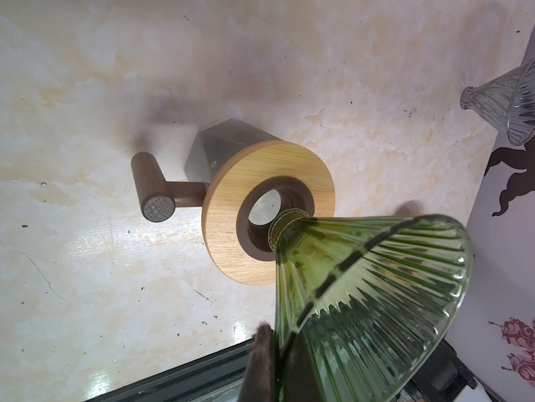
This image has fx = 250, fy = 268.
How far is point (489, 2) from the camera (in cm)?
35.5
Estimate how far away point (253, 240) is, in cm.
17.3
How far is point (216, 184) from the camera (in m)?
0.15
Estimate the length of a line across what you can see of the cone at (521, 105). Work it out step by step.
True span ≈ 9.4 cm
Edges: (506, 73), (534, 134)
Span in the image = √((534 − 506)² + (134 − 73)²) = 67 px
